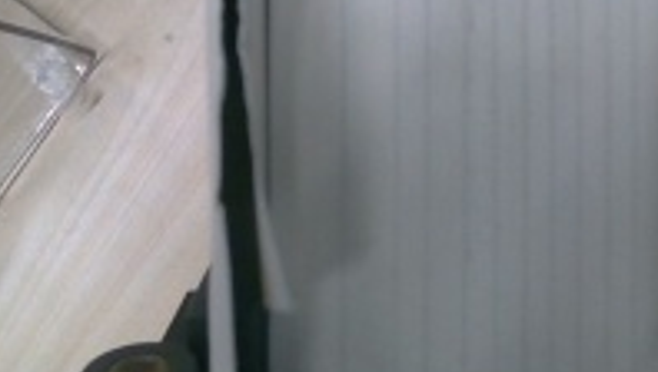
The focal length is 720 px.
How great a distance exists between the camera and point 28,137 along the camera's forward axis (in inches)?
11.57

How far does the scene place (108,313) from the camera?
0.299 m

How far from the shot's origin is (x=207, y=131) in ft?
0.960

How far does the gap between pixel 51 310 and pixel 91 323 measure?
0.017 meters

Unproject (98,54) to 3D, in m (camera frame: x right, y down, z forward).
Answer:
(-0.090, -0.051, 0.290)

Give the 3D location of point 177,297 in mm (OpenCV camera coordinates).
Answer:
(-61, 46, 298)

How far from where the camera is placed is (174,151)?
0.961 ft

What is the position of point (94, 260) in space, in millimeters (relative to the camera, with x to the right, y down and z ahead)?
(-94, 31, 298)

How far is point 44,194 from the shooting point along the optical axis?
296 millimetres

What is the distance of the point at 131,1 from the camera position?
0.288m

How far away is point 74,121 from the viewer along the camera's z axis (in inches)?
11.53

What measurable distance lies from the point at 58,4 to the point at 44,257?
10.1 cm

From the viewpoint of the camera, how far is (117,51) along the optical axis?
29.0 centimetres

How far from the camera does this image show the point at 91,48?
0.290 m
